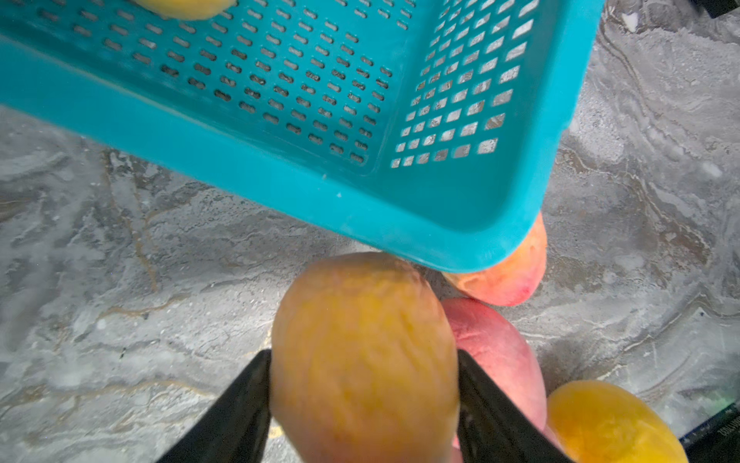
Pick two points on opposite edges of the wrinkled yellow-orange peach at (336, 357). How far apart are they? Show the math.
Actual size ≈ 5.8 cm
Endpoints: (272, 357), (456, 357)
Size in pixels = 456 − 272 = 184 px
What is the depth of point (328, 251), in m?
0.178
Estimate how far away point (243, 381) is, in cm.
7.8
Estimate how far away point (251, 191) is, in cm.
7.0
